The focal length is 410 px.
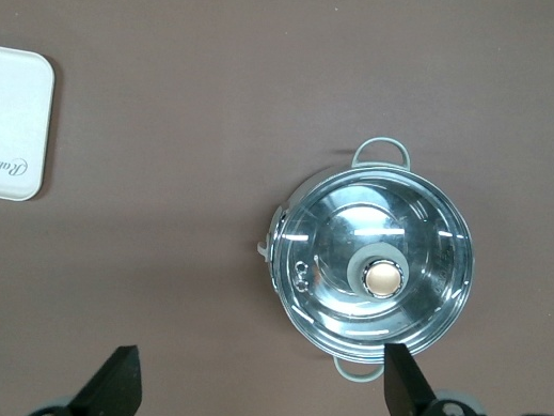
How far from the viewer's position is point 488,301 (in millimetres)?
627

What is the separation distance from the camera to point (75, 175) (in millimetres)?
631

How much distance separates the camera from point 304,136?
0.61 metres

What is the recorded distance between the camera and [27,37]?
613 millimetres

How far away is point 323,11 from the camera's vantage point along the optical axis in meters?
0.59

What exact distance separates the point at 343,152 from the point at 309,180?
7.8 cm

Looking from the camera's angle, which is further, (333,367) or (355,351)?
(333,367)

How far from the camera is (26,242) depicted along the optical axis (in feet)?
2.11

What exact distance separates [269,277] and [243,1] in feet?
1.35

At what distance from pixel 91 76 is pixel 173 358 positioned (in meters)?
0.45

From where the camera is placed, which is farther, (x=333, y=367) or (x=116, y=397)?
(x=333, y=367)

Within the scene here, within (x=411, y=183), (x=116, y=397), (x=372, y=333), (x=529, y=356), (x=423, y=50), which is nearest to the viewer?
(x=116, y=397)

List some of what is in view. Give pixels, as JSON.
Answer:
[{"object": "glass lid", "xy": [373, 273]}]

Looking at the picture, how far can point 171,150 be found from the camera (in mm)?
622

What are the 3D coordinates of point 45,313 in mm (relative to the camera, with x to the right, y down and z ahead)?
(-361, 165, 654)

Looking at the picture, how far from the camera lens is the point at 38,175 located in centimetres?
62.8

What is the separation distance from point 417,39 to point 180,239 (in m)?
0.46

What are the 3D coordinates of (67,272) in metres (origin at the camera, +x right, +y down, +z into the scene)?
(-0.323, 0.099, 0.646)
